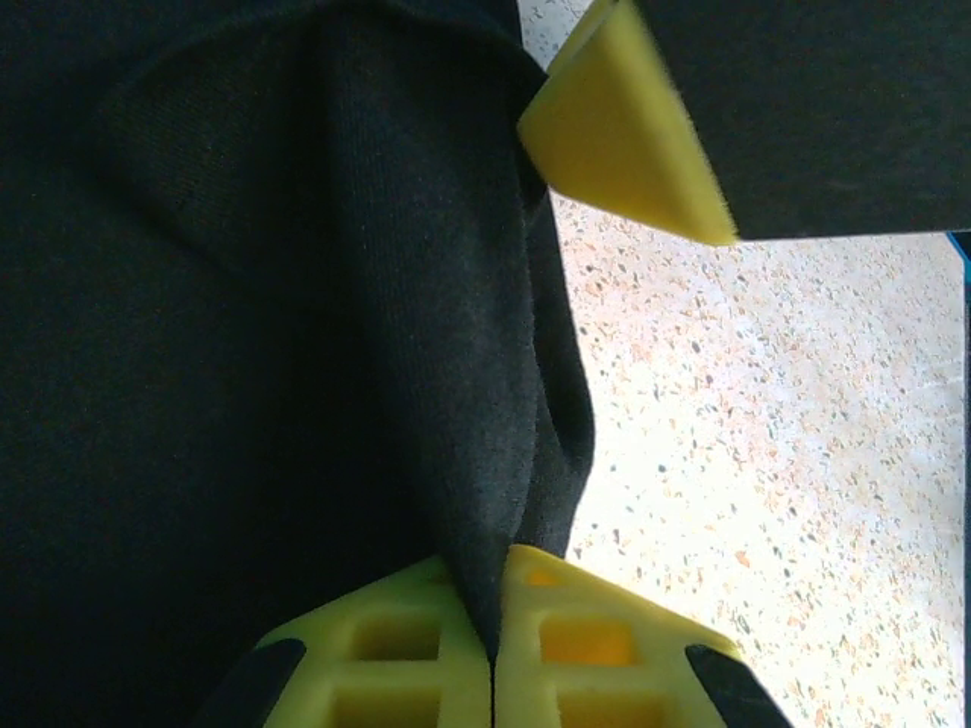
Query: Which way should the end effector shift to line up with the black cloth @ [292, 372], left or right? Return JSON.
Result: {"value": "left"}
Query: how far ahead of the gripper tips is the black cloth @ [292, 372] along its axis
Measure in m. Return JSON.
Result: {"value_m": 0.021}
